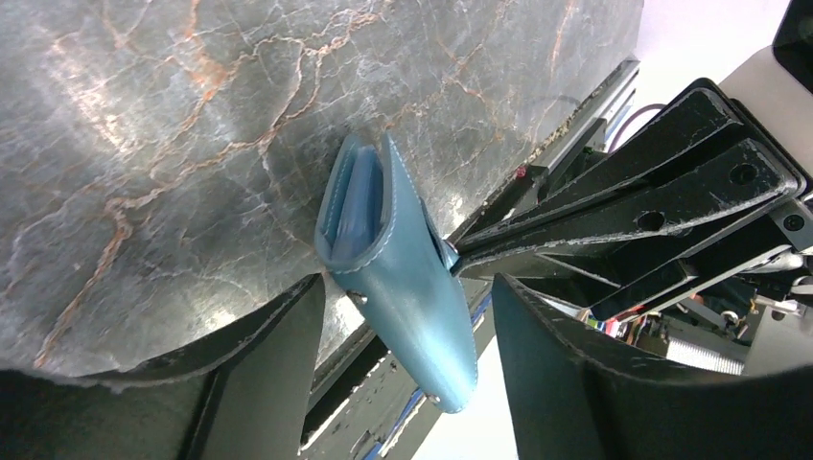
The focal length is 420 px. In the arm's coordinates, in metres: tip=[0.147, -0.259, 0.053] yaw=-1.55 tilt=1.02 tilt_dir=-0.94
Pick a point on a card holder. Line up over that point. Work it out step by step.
Card holder: at (384, 253)
Where the gripper would land: (407, 282)
Offset right in the image ≈ -0.022 m
Offset up in the image ≈ 0.021 m
Image right, in the arm's axes = (cos(yaw), sin(yaw)) = (cos(-1.55), sin(-1.55)) = (0.021, -1.000)
Image up, in the arm's axes = (-sin(yaw), cos(yaw)) = (1.000, 0.021)
Move = offset right · image right + offset up · image up = -0.022 · (0.021, -1.000) + 0.021 · (1.000, 0.021) = (0.021, 0.022) m
Goal = tip + move = (0.147, -0.259) + (0.021, 0.022) = (0.168, -0.237) m
Distance to move = √(0.021² + 0.022²) = 0.030 m
Already lined up (within 0.02 m)? 0.030 ≥ 0.02, so no
